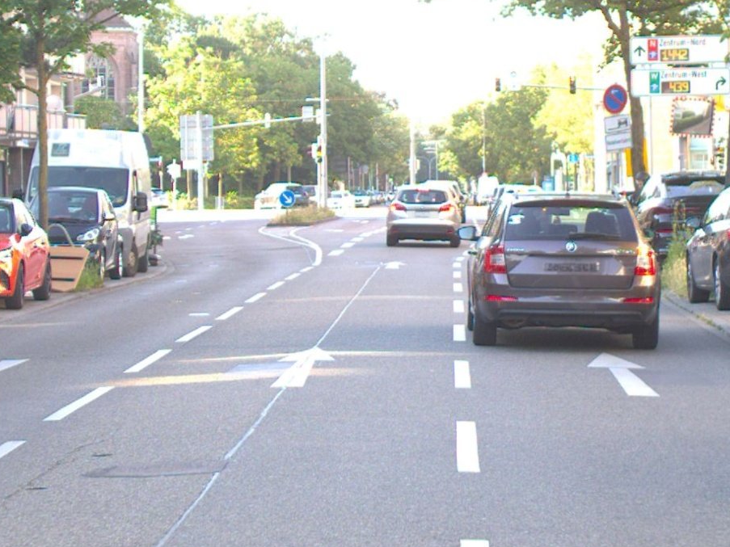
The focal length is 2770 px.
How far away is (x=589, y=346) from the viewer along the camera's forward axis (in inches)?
1039

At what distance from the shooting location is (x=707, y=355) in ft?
83.8

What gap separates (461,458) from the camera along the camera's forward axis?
15.8 metres

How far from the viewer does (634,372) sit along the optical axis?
2293 centimetres

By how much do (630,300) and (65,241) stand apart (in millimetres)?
14670

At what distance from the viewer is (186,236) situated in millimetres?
59652

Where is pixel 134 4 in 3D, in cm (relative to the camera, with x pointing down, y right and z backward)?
(-405, -348, -4176)

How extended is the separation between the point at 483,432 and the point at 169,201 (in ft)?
107

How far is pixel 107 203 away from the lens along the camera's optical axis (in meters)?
47.0

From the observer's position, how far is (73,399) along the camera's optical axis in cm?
2065

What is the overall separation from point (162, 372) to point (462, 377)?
8.78ft

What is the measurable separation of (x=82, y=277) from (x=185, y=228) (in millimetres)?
18772

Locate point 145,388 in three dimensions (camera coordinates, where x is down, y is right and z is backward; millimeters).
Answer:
(876, -1684, -21239)

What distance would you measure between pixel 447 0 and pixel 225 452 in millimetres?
40355

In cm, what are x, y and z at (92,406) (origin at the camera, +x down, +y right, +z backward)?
(94, -193, -1962)

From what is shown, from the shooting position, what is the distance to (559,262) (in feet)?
80.9

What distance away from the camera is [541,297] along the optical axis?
2467 centimetres
